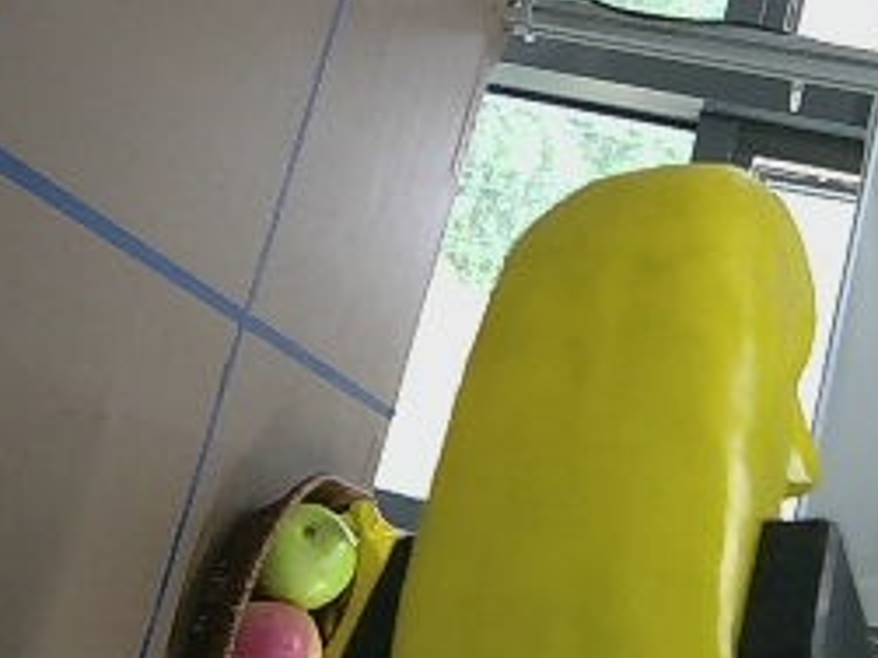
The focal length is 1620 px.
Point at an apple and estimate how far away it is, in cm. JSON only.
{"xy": [316, 547], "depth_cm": 109.9}
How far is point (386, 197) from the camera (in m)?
1.266
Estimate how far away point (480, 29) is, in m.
1.427
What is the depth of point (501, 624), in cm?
17.3
